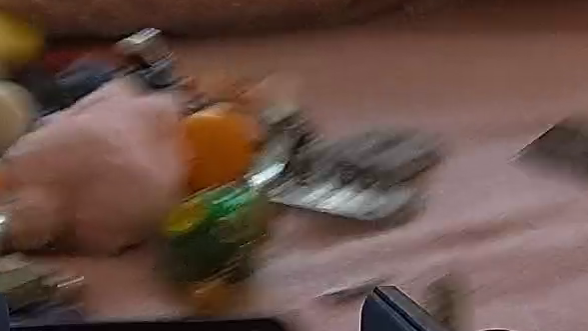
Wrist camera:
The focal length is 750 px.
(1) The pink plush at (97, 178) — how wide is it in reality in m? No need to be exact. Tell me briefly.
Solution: To grasp the pink plush at (97, 178), the gripper must open about 0.08 m.
